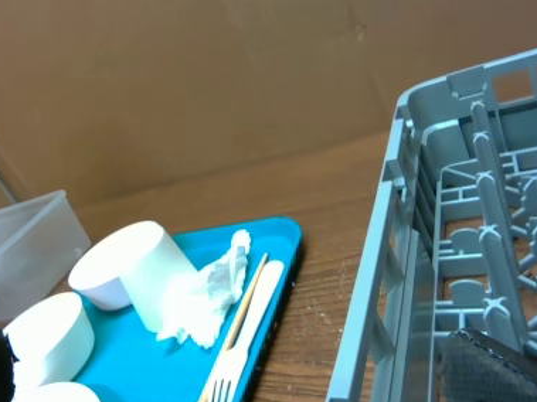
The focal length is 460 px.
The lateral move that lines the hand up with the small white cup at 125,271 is 9.6 cm to the left.
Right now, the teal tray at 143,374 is 33.9 cm from the gripper tips.
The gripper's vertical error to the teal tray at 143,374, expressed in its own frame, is 24.5 cm down.
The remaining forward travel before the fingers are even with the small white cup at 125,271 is 28.0 cm.
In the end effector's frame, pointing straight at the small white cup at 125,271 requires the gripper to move down.
